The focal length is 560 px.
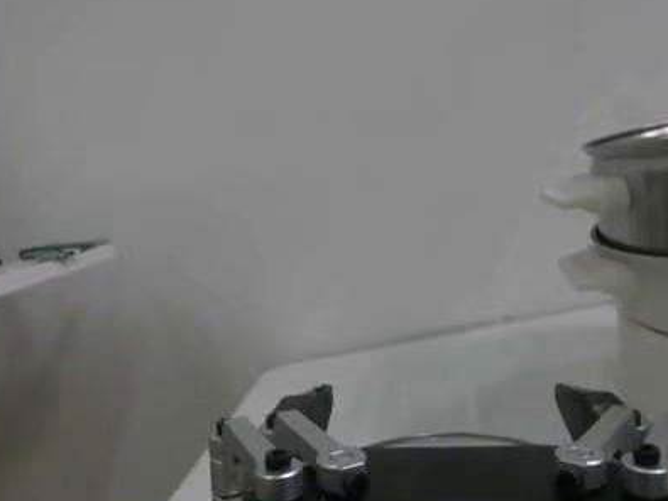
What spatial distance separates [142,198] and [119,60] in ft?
0.573

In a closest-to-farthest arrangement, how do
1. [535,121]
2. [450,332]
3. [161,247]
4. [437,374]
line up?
[437,374] → [535,121] → [450,332] → [161,247]

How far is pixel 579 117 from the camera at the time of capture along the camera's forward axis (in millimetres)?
650

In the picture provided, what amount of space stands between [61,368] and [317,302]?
0.392 m

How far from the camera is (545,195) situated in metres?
0.399

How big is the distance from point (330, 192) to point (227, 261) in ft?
0.558

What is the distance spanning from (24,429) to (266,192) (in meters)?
0.524

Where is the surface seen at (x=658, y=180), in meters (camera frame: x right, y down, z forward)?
(0.200, -0.044, 0.321)

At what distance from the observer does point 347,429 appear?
1.746ft

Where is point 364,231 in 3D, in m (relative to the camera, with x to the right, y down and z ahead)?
(0.042, -0.025, 0.729)

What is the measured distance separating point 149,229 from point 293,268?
20.0 centimetres

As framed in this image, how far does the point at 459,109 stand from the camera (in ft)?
2.223

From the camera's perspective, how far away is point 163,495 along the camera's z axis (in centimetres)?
86.5

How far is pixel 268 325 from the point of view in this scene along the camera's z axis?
2.558 ft

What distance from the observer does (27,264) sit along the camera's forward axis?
0.574 meters

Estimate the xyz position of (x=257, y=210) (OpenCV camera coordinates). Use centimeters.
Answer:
(-9.6, -5.1, 75.2)

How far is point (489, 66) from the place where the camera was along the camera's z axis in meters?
0.661

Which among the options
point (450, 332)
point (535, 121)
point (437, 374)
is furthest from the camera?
point (450, 332)

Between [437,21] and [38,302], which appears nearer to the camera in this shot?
[437,21]

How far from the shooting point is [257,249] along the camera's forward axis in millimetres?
762

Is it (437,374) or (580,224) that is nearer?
(437,374)

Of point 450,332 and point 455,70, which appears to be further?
point 450,332

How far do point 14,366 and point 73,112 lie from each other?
379 mm
